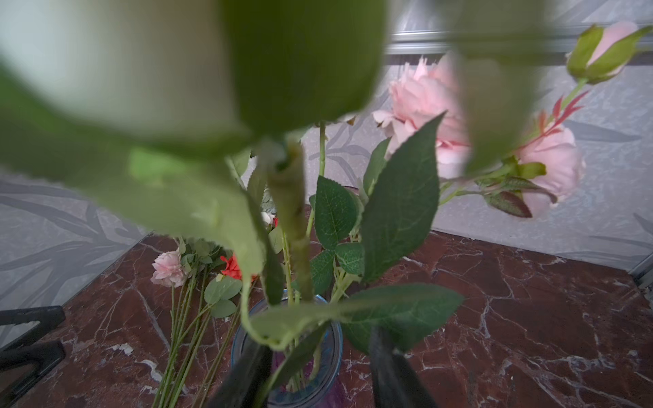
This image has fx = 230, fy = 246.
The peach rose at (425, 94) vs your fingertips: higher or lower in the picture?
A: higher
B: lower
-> A
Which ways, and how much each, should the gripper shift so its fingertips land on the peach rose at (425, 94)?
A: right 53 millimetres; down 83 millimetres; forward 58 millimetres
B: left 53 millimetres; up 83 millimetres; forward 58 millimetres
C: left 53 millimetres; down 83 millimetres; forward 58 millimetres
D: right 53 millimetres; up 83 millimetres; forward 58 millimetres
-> D
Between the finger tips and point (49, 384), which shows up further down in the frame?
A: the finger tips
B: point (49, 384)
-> B
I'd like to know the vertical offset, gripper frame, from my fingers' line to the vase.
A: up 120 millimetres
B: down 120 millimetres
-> B
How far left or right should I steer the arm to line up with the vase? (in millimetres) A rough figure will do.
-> right 6 millimetres
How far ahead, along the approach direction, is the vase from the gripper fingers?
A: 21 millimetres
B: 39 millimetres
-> B
